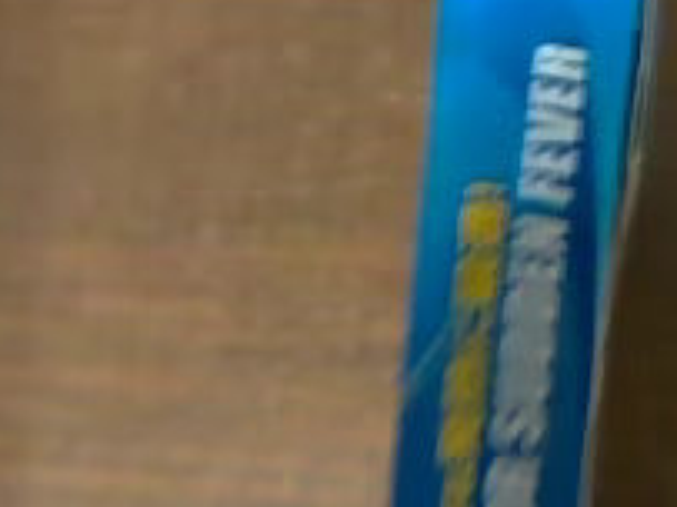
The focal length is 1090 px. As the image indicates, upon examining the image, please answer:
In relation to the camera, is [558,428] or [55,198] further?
[55,198]

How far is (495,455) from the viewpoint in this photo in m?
0.12

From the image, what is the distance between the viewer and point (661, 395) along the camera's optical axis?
0.699 ft

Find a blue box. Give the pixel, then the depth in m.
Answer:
(505,461), 0.117 m

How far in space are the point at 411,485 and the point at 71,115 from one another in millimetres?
163

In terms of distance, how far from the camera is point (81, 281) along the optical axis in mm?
252

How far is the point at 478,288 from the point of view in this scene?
0.12 metres

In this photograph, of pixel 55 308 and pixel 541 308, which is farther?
pixel 55 308

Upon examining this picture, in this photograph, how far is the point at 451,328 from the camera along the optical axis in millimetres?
121

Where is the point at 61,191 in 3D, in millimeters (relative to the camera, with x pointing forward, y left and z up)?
(257, 58, 13)

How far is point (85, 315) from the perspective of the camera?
9.85 inches

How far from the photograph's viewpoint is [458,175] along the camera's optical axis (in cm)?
12.5

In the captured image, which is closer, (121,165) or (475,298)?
(475,298)

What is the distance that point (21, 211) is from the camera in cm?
25.8

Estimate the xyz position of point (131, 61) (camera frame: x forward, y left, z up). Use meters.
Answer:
(0.258, 0.043, 0.041)

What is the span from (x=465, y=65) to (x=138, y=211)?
13.7cm
